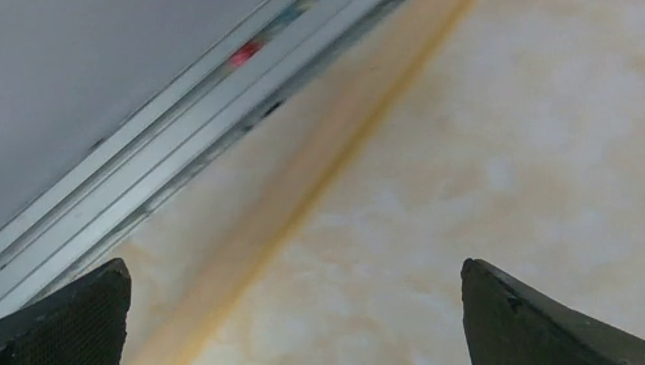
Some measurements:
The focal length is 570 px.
what depth is pixel (467, 126) at
(1) 12.7cm
(2) 18.2cm
(3) 37.8cm
(4) 26.3cm
Answer:
(4) 26.3cm
In this photo, does pixel (208, 16) lie less than 50cm from the point the shot was taken from?
(1) No
(2) Yes
Answer:
(2) Yes
I'd like the distance from the camera to pixel (627, 15).
(1) 41.7cm
(2) 26.6cm
Answer:
(2) 26.6cm
Is pixel (191, 295) farther from the camera than pixel (42, 88), or is it the other way around?
(1) pixel (42, 88)
(2) pixel (191, 295)
Answer:
(2) pixel (191, 295)
How far would I have to move to get from pixel (208, 16) to pixel (467, 126) in a straight line?
(1) 12.7cm
(2) 20.7cm
Answer:
(1) 12.7cm
What is the distance between the camera and pixel (261, 342)?
(1) 25.5cm
(2) 204.5cm
(3) 51.0cm
(4) 102.2cm
Answer:
(1) 25.5cm
